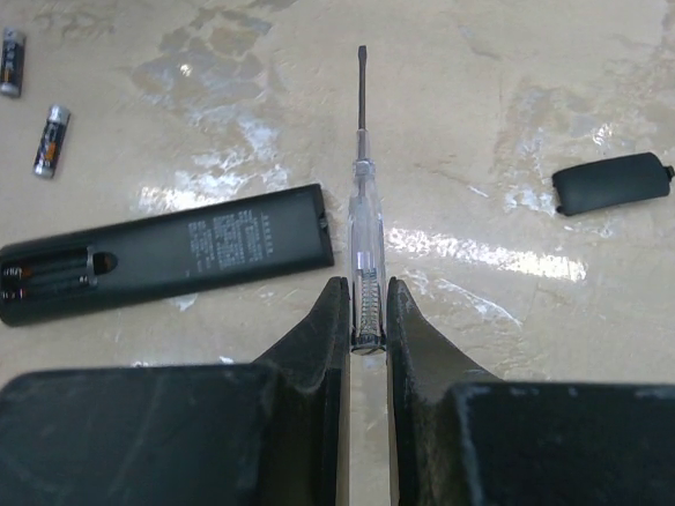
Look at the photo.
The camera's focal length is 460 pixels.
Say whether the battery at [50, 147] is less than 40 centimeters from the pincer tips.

yes

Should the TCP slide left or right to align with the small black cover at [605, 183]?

right

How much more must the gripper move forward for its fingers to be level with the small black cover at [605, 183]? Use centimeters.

approx. 9.7 centimeters

